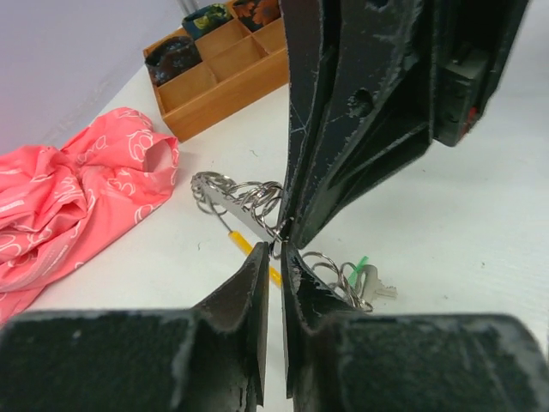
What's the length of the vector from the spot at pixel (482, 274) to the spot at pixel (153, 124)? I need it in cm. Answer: 49.4
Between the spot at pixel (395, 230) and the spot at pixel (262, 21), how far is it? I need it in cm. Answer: 38.9
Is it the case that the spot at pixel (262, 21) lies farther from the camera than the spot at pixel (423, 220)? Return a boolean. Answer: true
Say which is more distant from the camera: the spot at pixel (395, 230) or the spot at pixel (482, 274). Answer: spot at pixel (395, 230)
